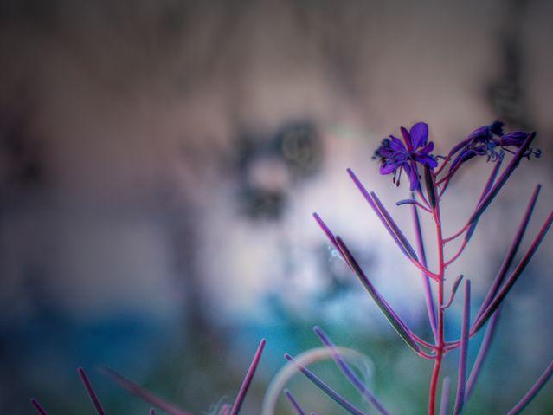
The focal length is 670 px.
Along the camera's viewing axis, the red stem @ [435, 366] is 0.325m out.
